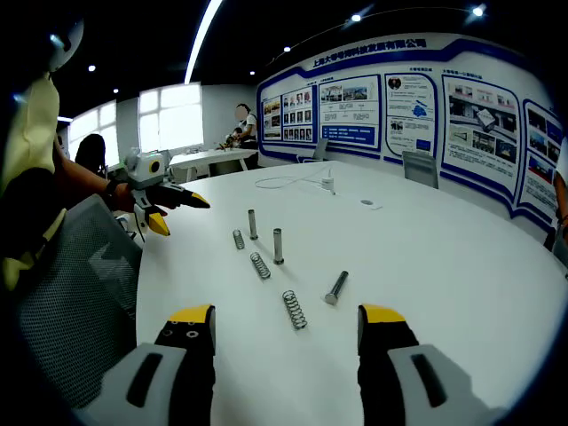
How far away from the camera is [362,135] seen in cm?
222.9

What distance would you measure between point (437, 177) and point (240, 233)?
1676 mm

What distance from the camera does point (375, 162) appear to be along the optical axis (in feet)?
7.213

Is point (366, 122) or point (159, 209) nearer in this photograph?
point (159, 209)

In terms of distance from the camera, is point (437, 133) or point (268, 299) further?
point (437, 133)

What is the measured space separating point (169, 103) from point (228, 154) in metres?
3.039

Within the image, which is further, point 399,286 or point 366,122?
point 366,122

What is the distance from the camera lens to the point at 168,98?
3.090m

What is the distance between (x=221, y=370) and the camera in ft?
0.430

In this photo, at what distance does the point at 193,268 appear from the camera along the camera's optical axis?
0.900 feet

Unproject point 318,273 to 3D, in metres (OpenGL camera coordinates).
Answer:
(0.045, -0.079, -0.267)

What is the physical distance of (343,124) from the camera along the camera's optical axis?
7.960 feet

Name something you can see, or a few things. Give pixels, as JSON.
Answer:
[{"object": "chair", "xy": [81, 293]}]

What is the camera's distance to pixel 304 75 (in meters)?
2.694

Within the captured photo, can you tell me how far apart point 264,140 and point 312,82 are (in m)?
2.303

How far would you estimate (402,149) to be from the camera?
1.805m

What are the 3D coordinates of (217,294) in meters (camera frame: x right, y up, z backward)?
(-0.095, -0.100, -0.228)

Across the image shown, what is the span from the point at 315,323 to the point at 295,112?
3811 millimetres
